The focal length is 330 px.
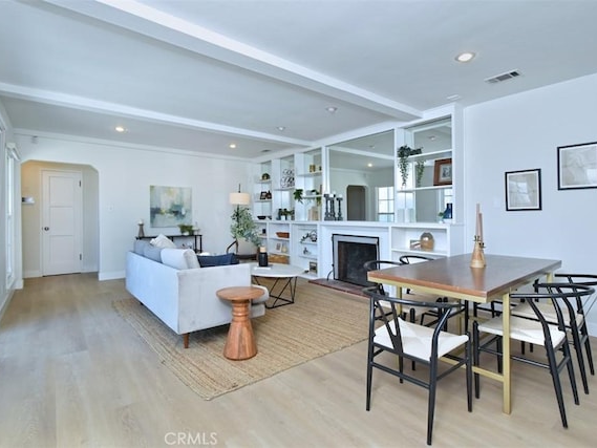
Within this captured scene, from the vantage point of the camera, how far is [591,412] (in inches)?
79.6

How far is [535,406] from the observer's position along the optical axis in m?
2.09

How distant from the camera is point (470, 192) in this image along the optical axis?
4.14 meters

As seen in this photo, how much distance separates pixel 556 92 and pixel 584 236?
147cm

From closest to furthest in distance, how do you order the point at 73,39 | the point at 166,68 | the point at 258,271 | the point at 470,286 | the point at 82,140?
the point at 470,286, the point at 73,39, the point at 166,68, the point at 258,271, the point at 82,140

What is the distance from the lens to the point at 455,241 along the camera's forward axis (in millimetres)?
4090

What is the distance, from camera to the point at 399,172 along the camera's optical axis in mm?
4708

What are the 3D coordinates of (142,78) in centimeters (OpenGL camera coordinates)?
(-150, 139, -315)

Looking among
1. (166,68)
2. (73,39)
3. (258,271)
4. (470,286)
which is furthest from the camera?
(258,271)

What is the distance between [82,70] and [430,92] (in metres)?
3.45

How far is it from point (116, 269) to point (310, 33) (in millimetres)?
5495

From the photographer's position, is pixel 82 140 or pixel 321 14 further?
pixel 82 140

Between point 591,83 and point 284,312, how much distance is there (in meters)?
3.89

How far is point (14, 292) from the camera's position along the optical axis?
4898 millimetres

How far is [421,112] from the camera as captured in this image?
4297 millimetres

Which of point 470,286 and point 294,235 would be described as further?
point 294,235

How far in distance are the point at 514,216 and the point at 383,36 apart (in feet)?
8.47

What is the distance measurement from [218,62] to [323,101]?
1.43 metres

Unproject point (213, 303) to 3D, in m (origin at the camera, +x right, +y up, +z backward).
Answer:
(-0.79, -0.74, -3.06)

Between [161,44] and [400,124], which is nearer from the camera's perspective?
[161,44]

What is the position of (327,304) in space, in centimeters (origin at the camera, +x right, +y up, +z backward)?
(38, -106, -437)

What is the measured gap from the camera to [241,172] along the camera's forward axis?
765cm

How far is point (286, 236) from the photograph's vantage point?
6.89 m
